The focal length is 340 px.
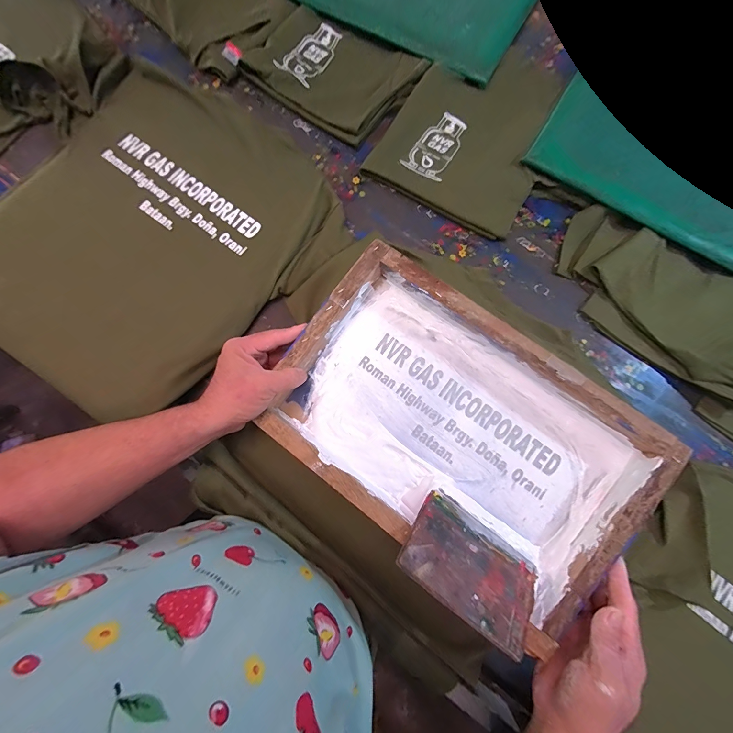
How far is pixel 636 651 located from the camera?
12.36 inches

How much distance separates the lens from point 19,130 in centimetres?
53.8

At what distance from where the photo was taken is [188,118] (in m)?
0.552

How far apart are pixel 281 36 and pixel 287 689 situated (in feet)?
2.870

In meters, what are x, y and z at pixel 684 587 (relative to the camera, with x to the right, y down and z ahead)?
(0.378, 0.263, 0.399)

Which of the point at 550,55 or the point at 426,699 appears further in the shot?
the point at 426,699

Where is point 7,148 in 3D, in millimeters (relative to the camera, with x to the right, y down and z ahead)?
(-573, -349, 536)

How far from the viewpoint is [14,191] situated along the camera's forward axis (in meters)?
0.503

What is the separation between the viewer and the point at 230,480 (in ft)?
1.452

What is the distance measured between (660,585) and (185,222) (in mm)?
801

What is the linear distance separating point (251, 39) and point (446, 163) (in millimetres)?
389

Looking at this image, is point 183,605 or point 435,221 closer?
point 183,605

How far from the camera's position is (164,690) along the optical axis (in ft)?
0.698

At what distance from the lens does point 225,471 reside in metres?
0.444

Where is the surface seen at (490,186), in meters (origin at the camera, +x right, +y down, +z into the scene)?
(0.199, -0.289, 0.539)

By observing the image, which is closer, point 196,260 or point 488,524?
point 488,524

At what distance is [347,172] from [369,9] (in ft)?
0.970

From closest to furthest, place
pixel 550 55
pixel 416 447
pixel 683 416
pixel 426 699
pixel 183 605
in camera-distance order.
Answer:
pixel 183 605 → pixel 416 447 → pixel 683 416 → pixel 550 55 → pixel 426 699

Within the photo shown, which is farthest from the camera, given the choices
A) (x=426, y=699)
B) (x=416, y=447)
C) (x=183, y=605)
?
(x=426, y=699)

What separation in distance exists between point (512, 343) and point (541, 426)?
11.5 centimetres

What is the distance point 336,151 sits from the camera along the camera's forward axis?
562mm

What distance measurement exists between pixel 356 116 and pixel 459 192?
214mm

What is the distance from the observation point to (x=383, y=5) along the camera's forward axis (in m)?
0.586
